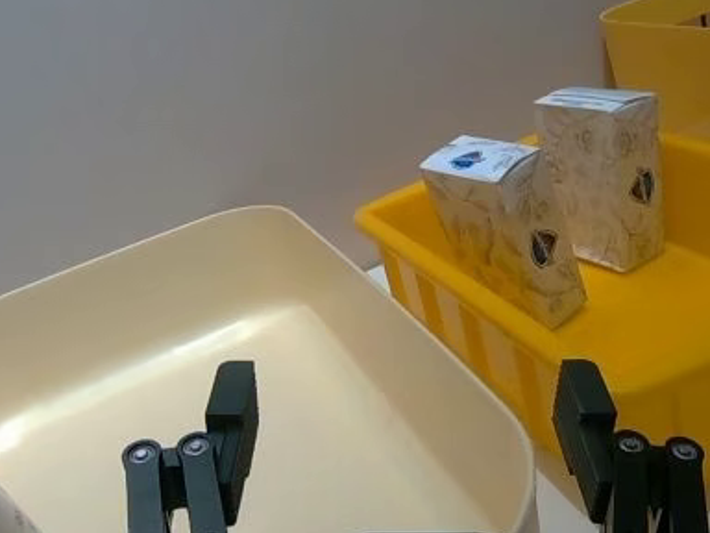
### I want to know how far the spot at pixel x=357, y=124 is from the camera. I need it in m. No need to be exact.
Around 0.50 m.

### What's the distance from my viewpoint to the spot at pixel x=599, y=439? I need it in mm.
The camera is 160 mm from the spot at pixel x=599, y=439.

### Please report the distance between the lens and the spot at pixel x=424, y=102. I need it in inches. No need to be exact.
Around 20 in.

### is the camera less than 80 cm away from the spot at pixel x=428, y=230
yes

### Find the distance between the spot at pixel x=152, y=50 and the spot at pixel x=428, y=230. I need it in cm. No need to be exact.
Looks like 20 cm.

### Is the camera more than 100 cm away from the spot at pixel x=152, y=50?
no

